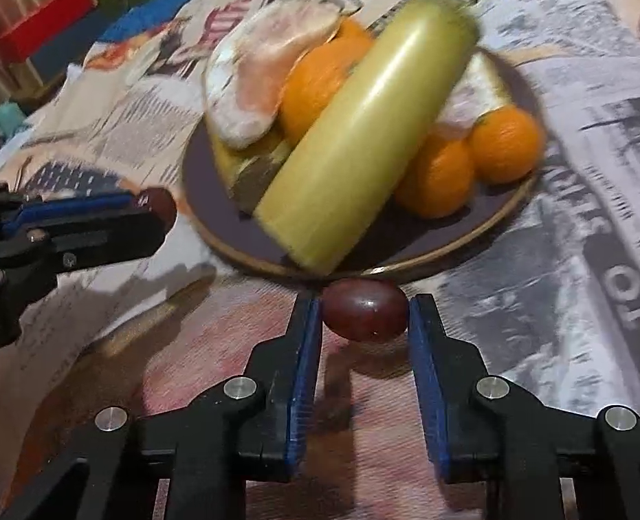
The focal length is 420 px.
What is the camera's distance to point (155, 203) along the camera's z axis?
149 mm

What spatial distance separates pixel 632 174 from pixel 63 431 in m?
0.282

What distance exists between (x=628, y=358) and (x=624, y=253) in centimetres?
4.6

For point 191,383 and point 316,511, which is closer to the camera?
point 316,511

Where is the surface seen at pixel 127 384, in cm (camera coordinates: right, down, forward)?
(-7.8, 5.2, 15.5)

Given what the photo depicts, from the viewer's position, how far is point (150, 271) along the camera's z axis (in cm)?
19.4

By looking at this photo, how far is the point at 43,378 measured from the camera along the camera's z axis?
16.1cm

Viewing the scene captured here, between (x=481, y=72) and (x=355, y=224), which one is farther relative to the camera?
(x=481, y=72)

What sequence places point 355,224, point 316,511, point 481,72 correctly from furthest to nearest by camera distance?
point 481,72 > point 355,224 > point 316,511

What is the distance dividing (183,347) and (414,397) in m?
0.090

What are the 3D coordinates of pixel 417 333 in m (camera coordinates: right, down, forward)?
(0.024, 0.019, 0.105)

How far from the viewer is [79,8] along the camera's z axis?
33.74 inches

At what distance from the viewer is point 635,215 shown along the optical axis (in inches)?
5.78

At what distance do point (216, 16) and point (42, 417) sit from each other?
0.369 metres

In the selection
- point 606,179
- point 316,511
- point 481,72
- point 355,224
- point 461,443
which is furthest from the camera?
point 481,72

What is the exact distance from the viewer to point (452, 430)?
2.90 inches

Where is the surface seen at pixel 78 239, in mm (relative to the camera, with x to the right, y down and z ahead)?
(-79, -4, 123)

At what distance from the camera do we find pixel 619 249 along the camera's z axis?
0.462ft

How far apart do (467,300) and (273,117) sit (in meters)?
0.113

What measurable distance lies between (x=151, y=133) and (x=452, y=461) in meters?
0.266

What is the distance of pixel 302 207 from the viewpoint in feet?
0.446

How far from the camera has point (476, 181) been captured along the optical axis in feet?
0.553

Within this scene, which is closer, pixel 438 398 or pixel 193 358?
pixel 438 398
